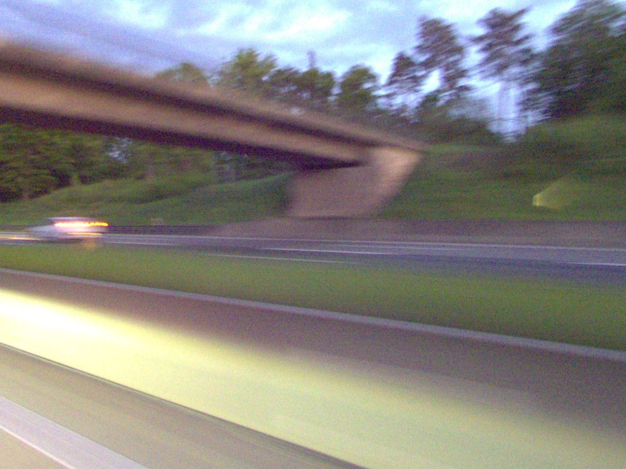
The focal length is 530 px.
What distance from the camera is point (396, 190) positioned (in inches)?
1349

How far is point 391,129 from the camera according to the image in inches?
1325

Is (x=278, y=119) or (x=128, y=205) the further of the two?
(x=128, y=205)

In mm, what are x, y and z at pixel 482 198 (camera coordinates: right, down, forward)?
(8987, -1914, 29235)

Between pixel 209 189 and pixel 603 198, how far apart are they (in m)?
32.6

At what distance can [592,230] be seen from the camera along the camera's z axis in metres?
24.7

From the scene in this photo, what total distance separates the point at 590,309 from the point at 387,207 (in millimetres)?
28351

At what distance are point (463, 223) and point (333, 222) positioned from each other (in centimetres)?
777

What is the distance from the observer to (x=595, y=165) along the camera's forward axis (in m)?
28.7

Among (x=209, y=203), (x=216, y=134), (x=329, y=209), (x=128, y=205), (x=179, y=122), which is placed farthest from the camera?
(x=128, y=205)

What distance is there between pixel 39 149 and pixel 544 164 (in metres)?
69.8

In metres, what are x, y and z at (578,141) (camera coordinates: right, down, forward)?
(14.04, -4.86, 29.60)

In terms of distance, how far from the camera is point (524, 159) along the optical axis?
103 feet

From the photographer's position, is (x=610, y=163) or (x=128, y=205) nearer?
(x=610, y=163)

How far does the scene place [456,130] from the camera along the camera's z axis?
2734 inches

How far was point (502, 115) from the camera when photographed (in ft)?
261

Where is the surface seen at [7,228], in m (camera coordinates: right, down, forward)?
(-35.38, -0.67, 57.92)

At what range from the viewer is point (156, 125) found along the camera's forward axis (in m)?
19.9

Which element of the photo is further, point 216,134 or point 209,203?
point 209,203

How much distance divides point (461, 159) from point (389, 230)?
820 cm

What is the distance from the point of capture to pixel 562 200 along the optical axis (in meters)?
27.4

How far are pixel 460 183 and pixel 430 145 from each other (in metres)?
7.14

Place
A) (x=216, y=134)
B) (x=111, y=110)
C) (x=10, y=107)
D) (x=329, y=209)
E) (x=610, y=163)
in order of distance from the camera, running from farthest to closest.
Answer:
(x=329, y=209) → (x=610, y=163) → (x=216, y=134) → (x=111, y=110) → (x=10, y=107)
